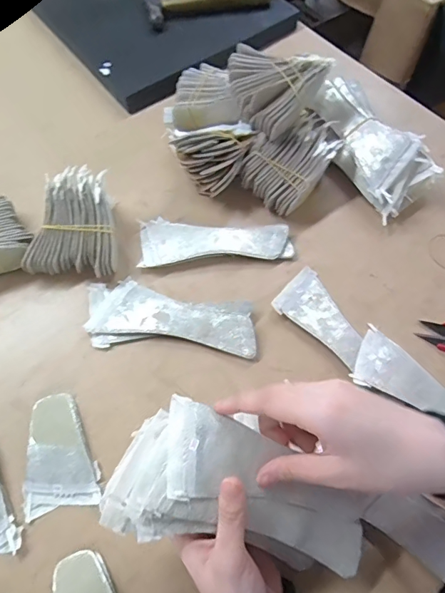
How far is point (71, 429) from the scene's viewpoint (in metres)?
0.384

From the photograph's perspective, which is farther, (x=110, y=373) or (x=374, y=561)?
(x=110, y=373)

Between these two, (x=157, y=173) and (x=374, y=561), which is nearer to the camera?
(x=374, y=561)

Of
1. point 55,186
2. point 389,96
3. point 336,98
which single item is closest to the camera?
point 55,186

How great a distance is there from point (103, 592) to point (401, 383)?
300mm

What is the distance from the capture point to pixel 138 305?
440 mm

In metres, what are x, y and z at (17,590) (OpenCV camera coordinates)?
(-0.157, 0.225, 0.338)

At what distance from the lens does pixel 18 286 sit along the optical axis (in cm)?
45.1

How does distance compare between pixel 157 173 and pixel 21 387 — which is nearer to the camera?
pixel 21 387

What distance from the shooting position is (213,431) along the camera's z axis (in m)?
0.310

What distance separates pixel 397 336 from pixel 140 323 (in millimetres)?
257

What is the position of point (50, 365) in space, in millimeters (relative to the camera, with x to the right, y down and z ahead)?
(-163, 65, 418)

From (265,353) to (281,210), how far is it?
0.544 feet

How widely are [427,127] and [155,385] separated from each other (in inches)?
18.25

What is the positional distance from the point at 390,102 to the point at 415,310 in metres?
0.299

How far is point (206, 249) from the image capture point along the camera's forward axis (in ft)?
1.546

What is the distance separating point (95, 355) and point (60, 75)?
0.420 m

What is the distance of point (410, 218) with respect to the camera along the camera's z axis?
506 millimetres

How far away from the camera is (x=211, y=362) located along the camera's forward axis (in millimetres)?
422

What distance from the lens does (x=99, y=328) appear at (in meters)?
0.431

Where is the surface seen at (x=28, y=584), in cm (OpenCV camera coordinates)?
(-14.9, 22.2, 33.9)

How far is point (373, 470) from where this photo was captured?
27.6 centimetres

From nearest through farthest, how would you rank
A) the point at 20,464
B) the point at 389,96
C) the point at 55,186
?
1. the point at 20,464
2. the point at 55,186
3. the point at 389,96
